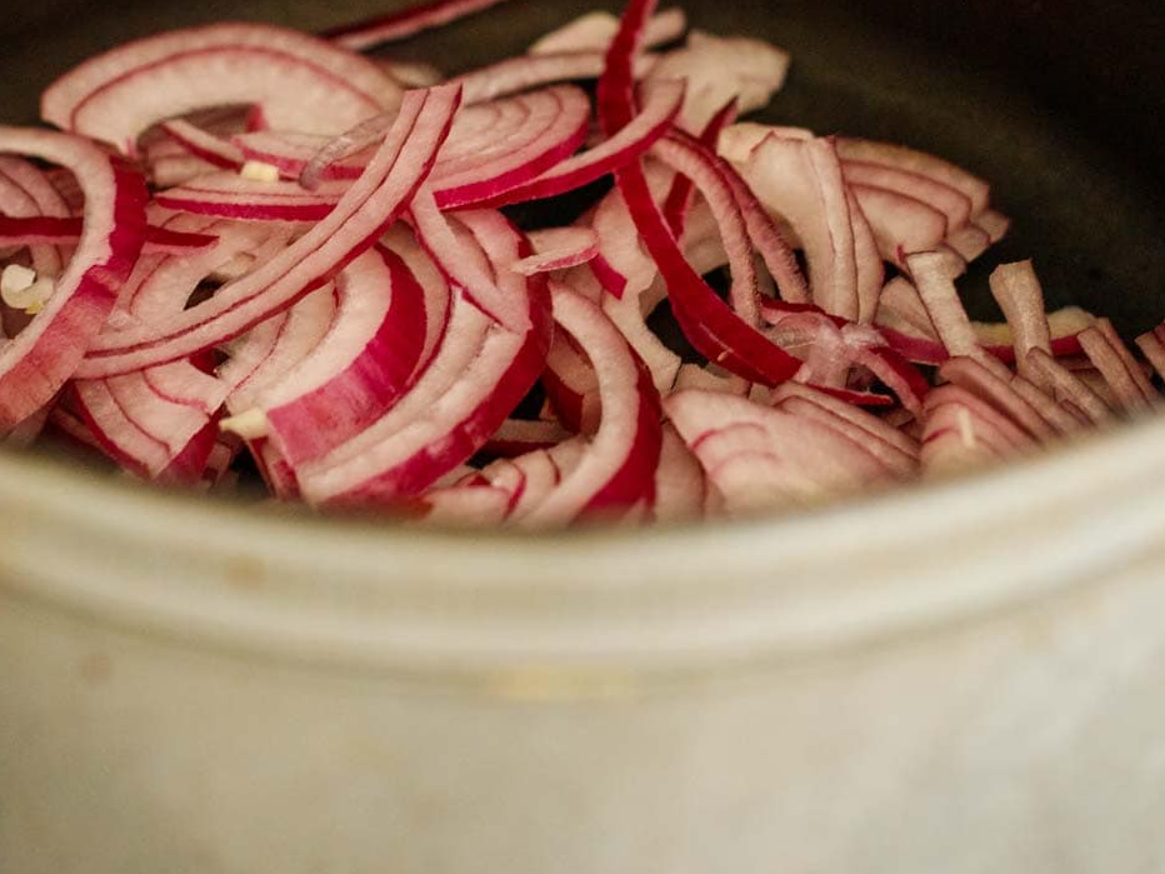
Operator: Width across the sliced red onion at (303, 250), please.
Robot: I'd say 0.8 cm.
